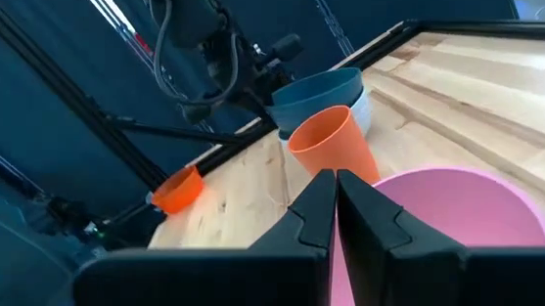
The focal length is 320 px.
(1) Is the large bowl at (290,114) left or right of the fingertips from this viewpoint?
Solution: left
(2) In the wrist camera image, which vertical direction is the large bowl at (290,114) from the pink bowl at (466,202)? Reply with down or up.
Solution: up
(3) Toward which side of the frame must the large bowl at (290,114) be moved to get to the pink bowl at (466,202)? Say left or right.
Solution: right
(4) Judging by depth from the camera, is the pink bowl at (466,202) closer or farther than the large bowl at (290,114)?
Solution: closer
